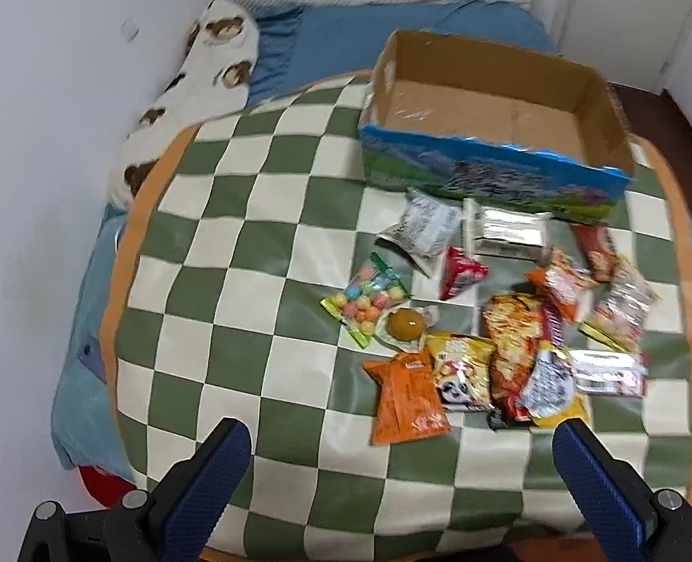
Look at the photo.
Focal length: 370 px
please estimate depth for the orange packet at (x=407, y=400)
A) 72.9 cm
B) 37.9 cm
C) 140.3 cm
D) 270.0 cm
B)
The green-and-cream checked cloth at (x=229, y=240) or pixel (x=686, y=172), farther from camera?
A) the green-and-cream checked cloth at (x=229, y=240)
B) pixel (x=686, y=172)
B)
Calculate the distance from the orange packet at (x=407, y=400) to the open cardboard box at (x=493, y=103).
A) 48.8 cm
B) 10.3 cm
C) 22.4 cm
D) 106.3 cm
A)
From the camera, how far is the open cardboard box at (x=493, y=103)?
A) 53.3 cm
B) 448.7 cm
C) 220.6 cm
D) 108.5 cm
A)
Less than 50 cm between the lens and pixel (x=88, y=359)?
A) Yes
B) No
B)
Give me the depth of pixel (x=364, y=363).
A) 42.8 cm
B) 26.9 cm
A)
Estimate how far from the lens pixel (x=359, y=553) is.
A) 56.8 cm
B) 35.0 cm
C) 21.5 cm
B)
